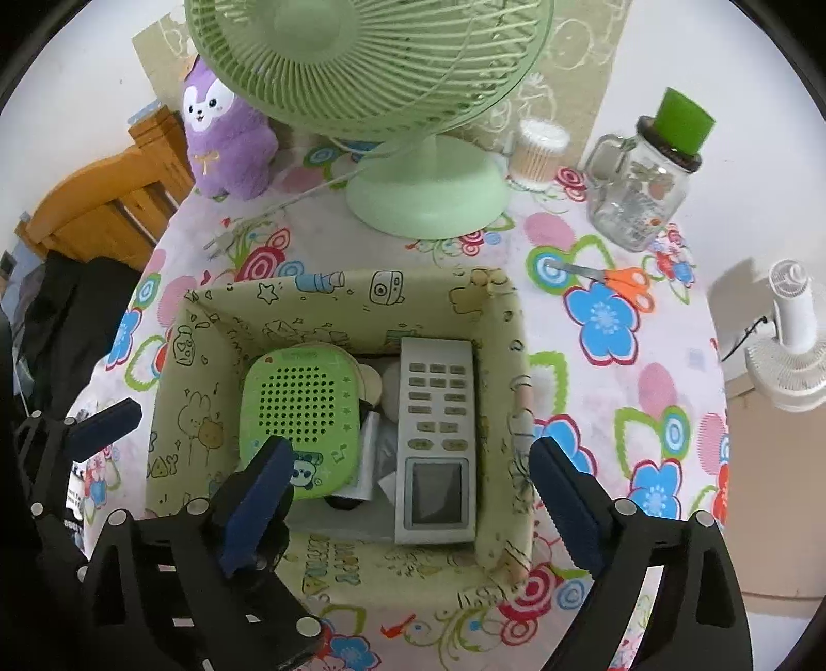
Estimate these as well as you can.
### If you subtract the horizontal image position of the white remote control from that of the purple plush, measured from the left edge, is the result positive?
no

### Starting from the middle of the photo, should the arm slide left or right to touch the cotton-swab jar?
right

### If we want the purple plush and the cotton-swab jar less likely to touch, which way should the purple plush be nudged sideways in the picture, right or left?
left

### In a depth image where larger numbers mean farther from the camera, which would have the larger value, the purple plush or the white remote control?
the purple plush

